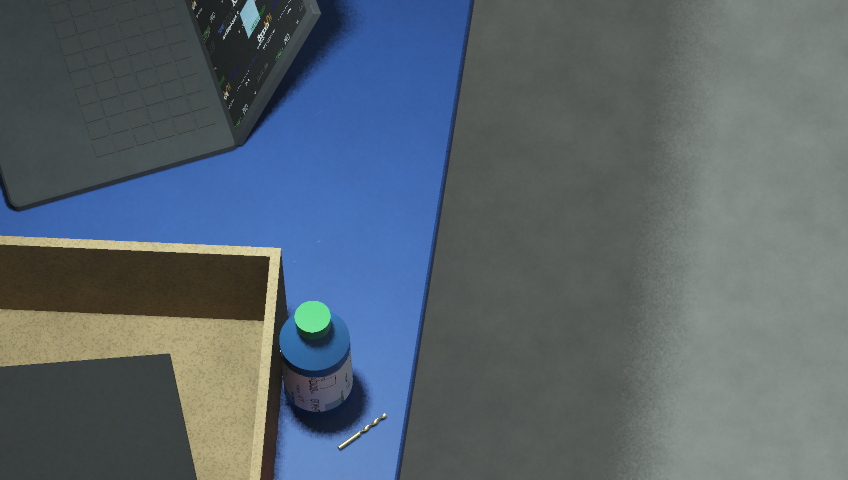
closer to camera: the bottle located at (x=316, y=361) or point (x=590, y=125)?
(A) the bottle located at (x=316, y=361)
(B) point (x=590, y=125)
A
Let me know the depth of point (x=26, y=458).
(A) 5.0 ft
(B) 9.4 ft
B
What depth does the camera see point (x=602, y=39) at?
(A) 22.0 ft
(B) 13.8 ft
B
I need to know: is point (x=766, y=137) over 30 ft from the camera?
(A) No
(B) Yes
A
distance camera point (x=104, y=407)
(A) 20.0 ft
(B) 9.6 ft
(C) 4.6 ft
B
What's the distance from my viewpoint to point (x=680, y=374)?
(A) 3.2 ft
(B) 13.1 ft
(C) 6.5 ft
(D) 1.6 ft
B
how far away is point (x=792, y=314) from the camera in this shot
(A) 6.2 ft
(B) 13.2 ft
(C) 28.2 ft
B
